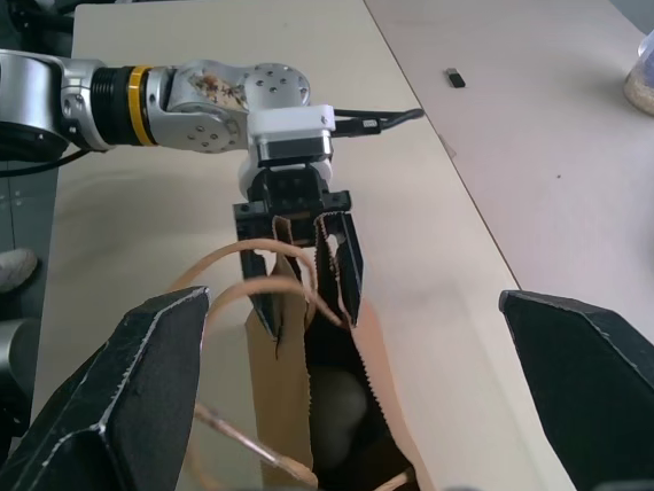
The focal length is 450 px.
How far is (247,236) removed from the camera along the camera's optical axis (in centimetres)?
25.4

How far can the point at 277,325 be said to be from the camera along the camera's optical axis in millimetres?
238

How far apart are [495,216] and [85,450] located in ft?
1.394

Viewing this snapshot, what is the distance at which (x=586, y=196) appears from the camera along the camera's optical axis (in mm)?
453

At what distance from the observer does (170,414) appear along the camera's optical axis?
74 millimetres

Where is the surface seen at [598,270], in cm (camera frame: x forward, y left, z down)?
(40.3, -24.3, 2.2)

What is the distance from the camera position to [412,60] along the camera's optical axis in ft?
1.850

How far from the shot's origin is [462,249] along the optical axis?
40.9 centimetres

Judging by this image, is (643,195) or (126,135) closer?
(126,135)

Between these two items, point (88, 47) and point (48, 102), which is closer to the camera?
point (48, 102)

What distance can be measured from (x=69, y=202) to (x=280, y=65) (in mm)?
238

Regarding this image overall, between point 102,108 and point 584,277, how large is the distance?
411 millimetres

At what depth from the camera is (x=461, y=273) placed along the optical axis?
39.4 centimetres

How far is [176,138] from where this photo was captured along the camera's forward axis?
31.9 cm

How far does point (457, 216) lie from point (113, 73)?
1.020 ft

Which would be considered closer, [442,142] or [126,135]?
[126,135]

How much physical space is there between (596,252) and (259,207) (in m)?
0.327

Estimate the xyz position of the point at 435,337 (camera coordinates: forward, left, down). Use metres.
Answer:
(0.356, -0.085, 0.073)

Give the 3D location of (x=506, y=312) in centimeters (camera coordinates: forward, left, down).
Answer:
(10.3, -4.1, 1.5)

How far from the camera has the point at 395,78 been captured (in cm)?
54.1

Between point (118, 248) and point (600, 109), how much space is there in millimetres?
556
